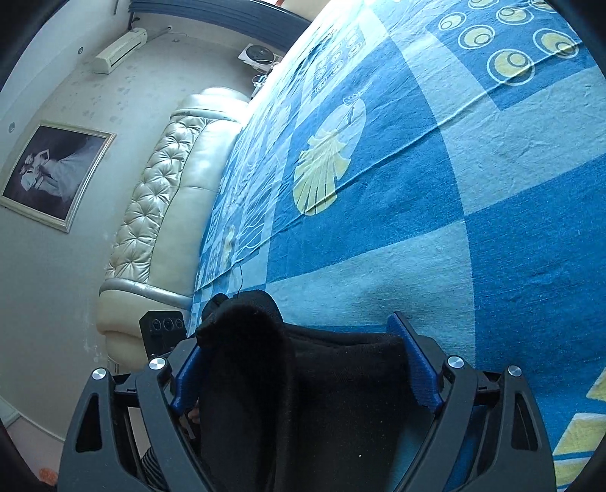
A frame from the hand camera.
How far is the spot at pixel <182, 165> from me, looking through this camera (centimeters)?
Its depth is about 123.7 cm.

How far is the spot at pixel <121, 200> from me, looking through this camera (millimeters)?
The depth is 1197 mm.

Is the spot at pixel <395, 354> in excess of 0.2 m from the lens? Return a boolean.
false

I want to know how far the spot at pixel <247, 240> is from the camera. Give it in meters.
That's 0.404 m.

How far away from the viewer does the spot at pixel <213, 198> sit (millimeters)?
Roughly 1237 mm.

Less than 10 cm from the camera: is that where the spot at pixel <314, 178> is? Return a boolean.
false

